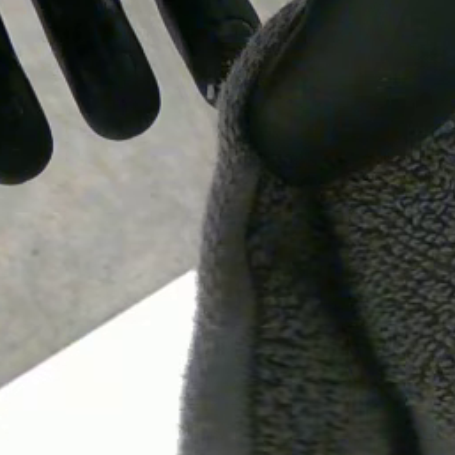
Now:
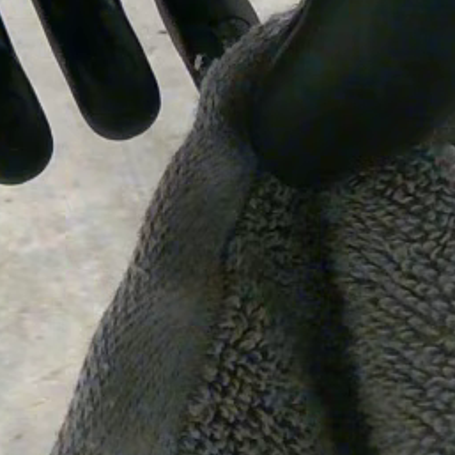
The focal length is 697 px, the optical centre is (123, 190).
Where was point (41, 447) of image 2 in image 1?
[60, 258]
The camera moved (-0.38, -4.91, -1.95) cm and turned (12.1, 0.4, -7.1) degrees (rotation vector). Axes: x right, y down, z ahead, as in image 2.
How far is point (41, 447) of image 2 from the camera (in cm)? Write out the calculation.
Same point in image 1: (60, 258)
Lens distortion: small
With the camera's turn undone = (60, 258) rotated by (-12.1, -0.4, 7.1) degrees = (35, 403)
Disparity in y = 403 − 447 = -44 px
Pixels from centre = 403 − 190 = 213 px
Depth = (focal length × move down − pixels from centre × move ahead) / disparity = (697 × (-4.91) − 213 × (-1.95)) / (-44) = (-3422.27 − (-415.35)) / (-44) = -3006.92 / (-44) = 68.3 cm
